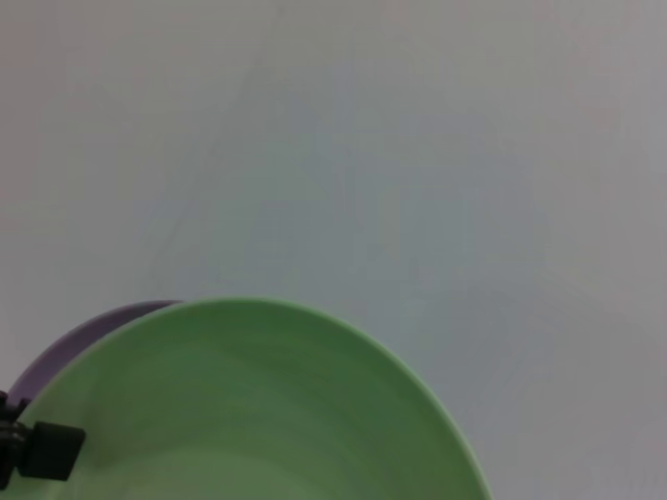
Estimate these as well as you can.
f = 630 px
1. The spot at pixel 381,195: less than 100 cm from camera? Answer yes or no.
yes
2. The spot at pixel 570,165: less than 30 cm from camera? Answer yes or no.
no
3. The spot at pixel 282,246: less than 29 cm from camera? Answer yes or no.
no
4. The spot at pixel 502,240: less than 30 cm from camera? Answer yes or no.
no
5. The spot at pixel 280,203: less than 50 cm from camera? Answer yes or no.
no
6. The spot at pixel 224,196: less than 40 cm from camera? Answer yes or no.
no
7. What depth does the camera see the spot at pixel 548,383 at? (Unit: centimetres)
51.9
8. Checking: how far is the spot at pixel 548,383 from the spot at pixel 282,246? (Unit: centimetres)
25.9
